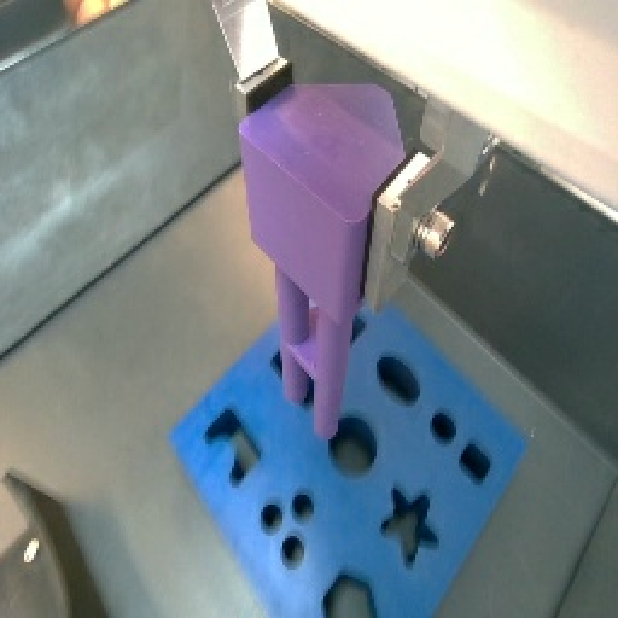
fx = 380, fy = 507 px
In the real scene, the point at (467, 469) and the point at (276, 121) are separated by 12.5 inches, point to point.
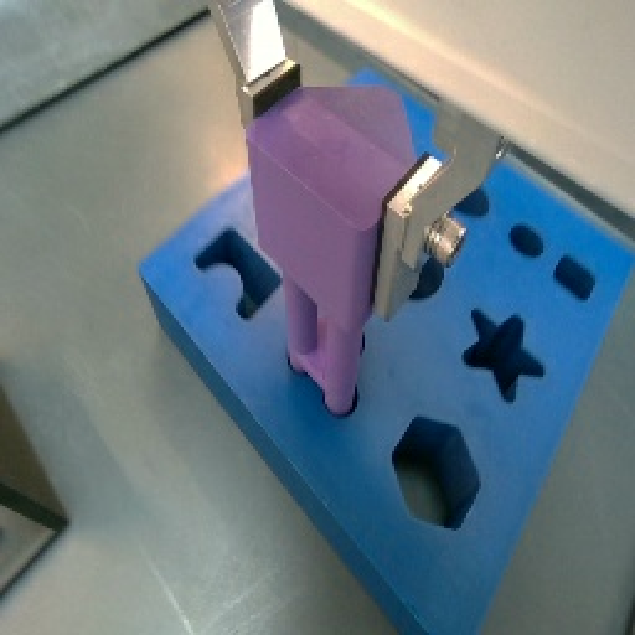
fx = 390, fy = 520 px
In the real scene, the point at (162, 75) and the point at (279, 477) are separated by 13.2 inches, point to point.
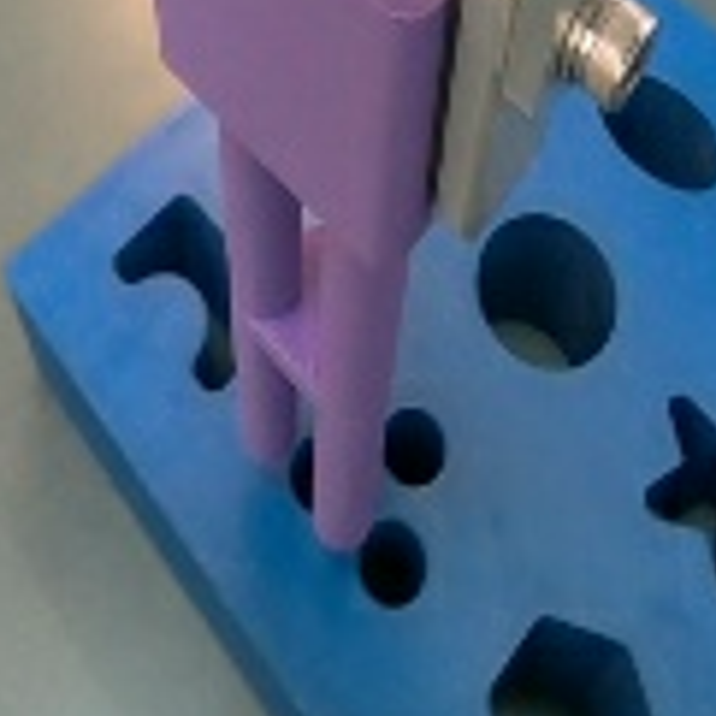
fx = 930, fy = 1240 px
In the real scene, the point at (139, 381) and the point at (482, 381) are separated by 3.9 inches, point to point.
